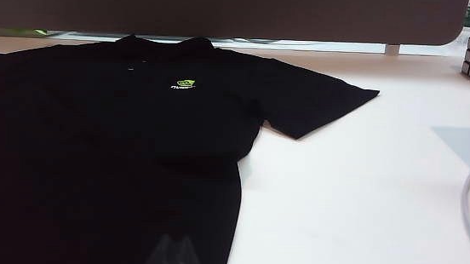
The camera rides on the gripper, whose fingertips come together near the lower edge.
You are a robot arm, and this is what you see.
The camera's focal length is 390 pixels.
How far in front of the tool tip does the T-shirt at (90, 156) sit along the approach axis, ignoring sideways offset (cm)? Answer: roughly 26.2 centimetres
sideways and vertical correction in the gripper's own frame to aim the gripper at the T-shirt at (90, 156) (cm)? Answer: 13.0 centimetres left, then 18.6 centimetres down
